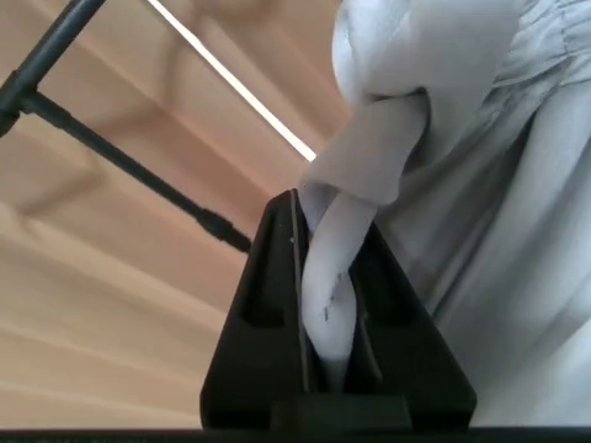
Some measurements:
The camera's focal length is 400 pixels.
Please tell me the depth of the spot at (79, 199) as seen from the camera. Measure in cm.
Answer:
67.4
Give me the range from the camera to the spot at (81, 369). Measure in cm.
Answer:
94.7
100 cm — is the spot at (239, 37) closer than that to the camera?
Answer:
yep
